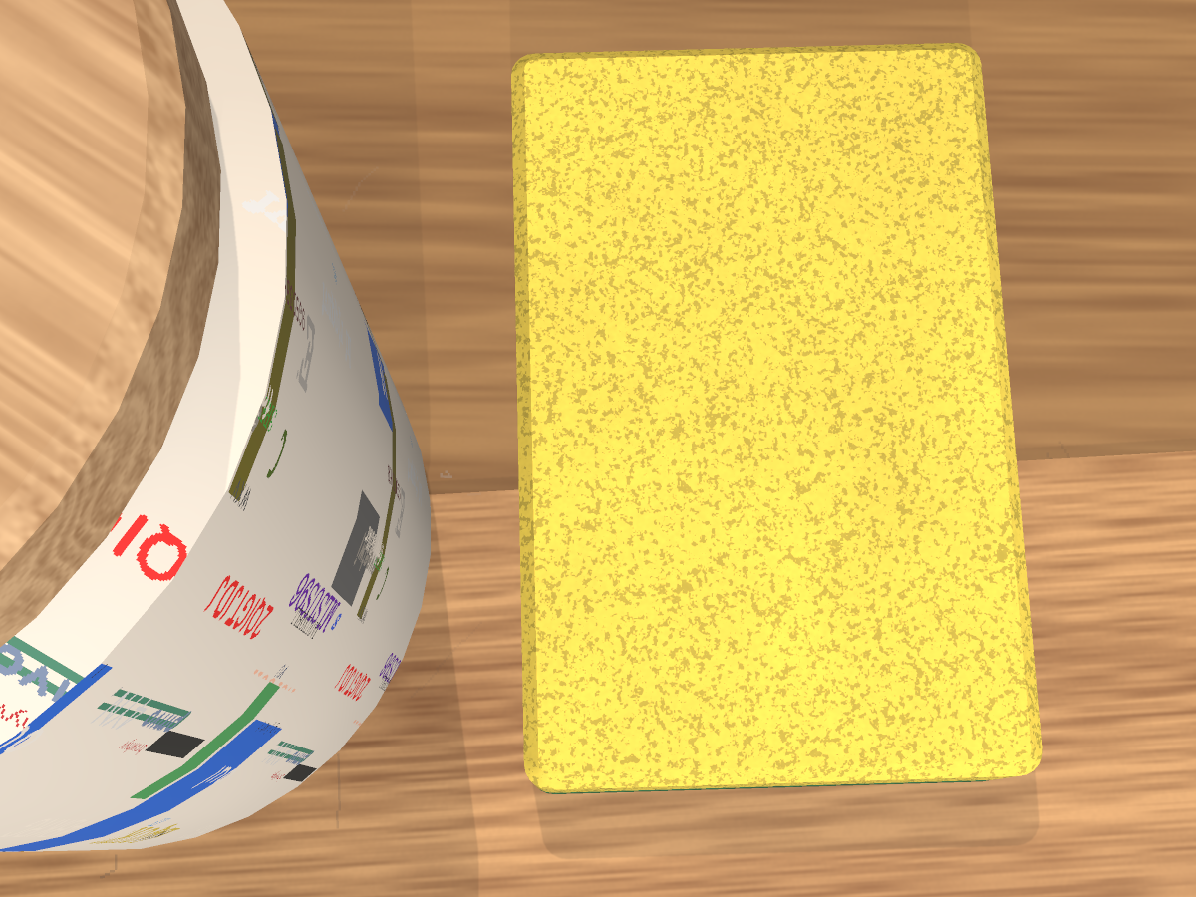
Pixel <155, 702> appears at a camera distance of 141 mm.
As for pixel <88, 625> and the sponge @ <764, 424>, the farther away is the sponge @ <764, 424>.
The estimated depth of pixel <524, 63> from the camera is 242 mm.
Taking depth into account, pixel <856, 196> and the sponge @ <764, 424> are 36 mm apart.
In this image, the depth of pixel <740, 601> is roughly 223 mm.
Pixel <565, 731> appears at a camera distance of 219 mm.
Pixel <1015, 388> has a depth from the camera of 257 mm.
